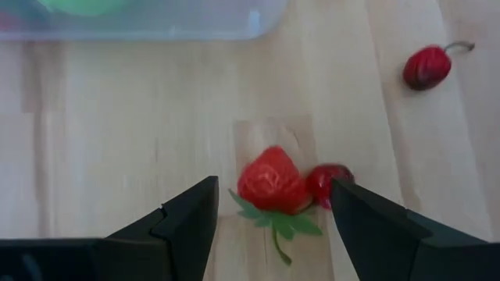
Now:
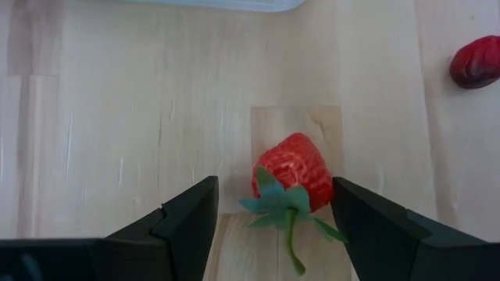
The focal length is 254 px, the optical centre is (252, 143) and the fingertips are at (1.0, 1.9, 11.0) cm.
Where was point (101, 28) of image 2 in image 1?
[99, 67]
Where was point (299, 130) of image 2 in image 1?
[275, 141]
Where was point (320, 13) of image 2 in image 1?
[288, 36]
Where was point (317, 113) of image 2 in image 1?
[291, 123]
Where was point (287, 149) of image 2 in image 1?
[263, 162]
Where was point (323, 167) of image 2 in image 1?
[295, 173]
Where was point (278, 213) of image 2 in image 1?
[262, 217]
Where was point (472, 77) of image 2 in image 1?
[420, 81]
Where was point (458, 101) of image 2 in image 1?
[414, 102]
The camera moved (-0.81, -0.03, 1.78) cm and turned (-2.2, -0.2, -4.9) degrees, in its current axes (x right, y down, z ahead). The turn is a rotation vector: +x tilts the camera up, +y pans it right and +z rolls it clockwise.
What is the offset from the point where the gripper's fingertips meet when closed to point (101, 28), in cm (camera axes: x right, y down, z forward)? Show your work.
Same point in image 1: (99, 67)
Lens distortion: small
Without the rotation = (99, 67) rotated by (2.2, 0.2, 4.9) degrees = (106, 43)
Disparity in y = 43 - 28 = 15 px
Pixels from centre = 43 - 143 = -100 px
Depth = (focal length * move down - pixels from centre * move ahead) / disparity = (254 * (-0.03) - (-100) * 1.78) / 15 = (-7.62 - (-178)) / 15 = 170.38 / 15 = 11.4 cm
Right of the camera = (x - centre x) * depth / focal length = (101 - 252) * 11.4 / 254 = -6.8 cm
Down from the camera = (y - centre y) * depth / focal length = (28 - 143) * 11.4 / 254 = -5.2 cm
From the fingertips = (right, down, depth) - fingertips = (-6.8, -5.2, 11.4) - (1.0, 1.9, 11.0) = (-7.8, -7.1, 0.4) cm
Between the fingers? no
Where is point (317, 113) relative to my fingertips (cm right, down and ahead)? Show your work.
Same point in image 1: (291, 123)
Lens distortion: small
Without the rotation = (291, 123) rotated by (2.2, 0.2, 4.9) degrees = (294, 117)
Disparity in x = 294 - 317 = -23 px
Pixels from centre = 294 - 252 = 42 px
Depth = (focal length * move right - pixels from centre * move ahead) / disparity = (254 * (-0.81) - 42 * 1.78) / (-23) = (-205.74 - 74.76) / (-23) = -280.5 / (-23) = 12.2 cm
Right of the camera = (x - centre x) * depth / focal length = (317 - 252) * 12.2 / 254 = 3.1 cm
Down from the camera = (y - centre y) * depth / focal length = (113 - 143) * 12.2 / 254 = -1.4 cm
From the fingertips = (right, down, depth) - fingertips = (3.1, -1.4, 12.2) - (1.0, 1.9, 11.0) = (2.1, -3.3, 1.2) cm
Between the fingers? no
